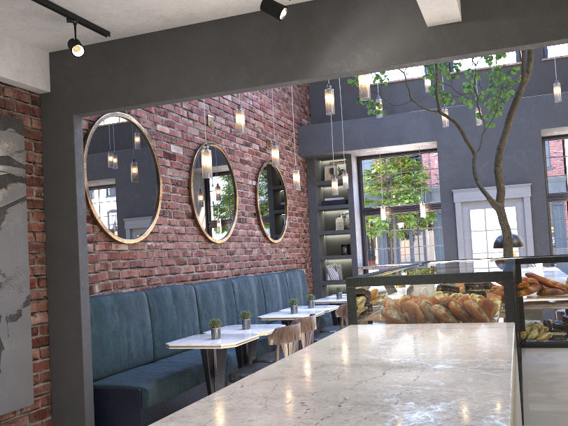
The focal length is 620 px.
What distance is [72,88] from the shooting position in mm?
4642

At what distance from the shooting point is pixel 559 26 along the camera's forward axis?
11.4ft

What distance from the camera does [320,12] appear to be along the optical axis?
398 cm

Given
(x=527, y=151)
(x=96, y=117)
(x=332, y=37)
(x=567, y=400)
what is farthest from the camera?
(x=527, y=151)

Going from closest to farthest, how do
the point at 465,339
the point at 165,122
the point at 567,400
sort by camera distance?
the point at 465,339, the point at 567,400, the point at 165,122

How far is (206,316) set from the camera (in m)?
6.50

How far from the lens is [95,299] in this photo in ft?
16.2

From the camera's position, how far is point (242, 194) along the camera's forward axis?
26.5 feet

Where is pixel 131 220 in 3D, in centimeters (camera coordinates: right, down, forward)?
(-139, 7, 569)

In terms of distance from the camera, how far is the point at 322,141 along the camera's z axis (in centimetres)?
1019

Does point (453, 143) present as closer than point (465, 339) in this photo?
No

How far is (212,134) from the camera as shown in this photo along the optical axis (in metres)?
7.41

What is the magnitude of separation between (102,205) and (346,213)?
19.8 feet

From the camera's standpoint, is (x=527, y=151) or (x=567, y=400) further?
(x=527, y=151)

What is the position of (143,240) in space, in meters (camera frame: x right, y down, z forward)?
(-1.33, 0.26, 5.88)

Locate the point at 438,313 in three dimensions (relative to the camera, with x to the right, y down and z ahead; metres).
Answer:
(0.47, 0.31, 1.88)

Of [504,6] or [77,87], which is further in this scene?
[77,87]

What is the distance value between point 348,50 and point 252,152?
15.3 ft

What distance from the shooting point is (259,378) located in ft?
3.90

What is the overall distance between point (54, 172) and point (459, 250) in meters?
6.42

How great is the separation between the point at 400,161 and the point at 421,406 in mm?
9806

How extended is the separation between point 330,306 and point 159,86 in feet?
12.1

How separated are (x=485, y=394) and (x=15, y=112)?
4.32 metres
